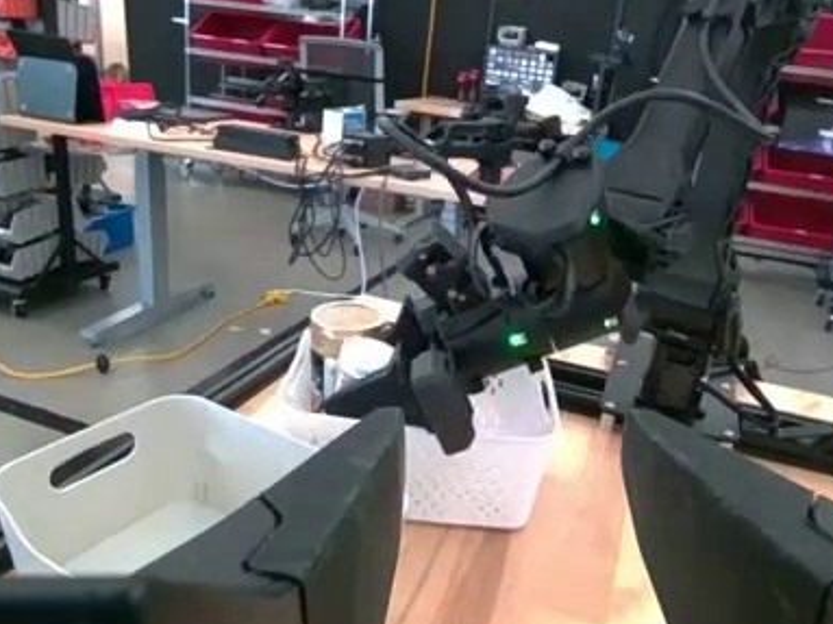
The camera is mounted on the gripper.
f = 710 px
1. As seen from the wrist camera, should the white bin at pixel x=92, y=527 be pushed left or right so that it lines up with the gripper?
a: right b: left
a: right
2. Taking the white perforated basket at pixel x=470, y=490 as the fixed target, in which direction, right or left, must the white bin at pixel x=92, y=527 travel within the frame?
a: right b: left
a: right
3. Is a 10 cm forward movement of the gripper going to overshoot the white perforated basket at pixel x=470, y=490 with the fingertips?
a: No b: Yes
a: No
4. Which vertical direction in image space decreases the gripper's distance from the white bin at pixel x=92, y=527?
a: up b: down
b: down
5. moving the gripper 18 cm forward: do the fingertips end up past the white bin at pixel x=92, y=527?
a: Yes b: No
b: No
